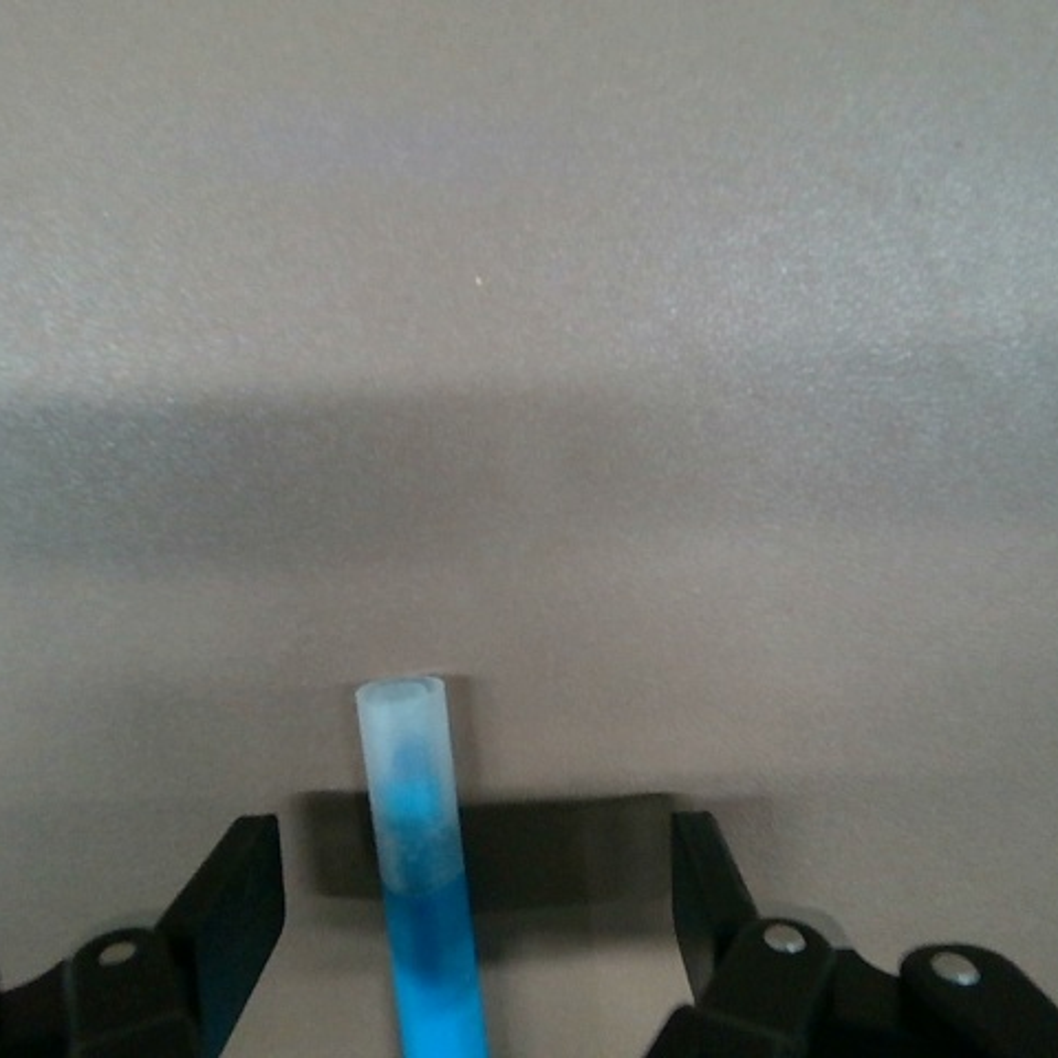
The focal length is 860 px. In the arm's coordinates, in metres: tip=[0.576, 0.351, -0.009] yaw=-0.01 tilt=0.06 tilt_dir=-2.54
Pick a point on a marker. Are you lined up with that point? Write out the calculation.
Marker: pixel (417, 884)
Spot straight below the gripper: (475, 843)
Gap right in the image ≈ -0.008 m
Gap up in the image ≈ 0.001 m
Image right, in the arm's axes = (cos(yaw), sin(yaw)) = (cos(-0.01), sin(-0.01)) = (1.000, -0.010)
Image up, in the arm's axes = (-sin(yaw), cos(yaw)) = (0.010, 1.000)
Move = gap right × image right + gap up × image up = -0.008 × (1.000, -0.010) + 0.001 × (0.010, 1.000) = (-0.008, 0.001) m
Target = tip + move = (0.576, 0.351) + (-0.008, 0.001) = (0.568, 0.352) m
Distance to move = √((-0.008)² + 0.001²) = 0.008 m
Lined up (within 0.02 m)? 0.008 < 0.02, so yes
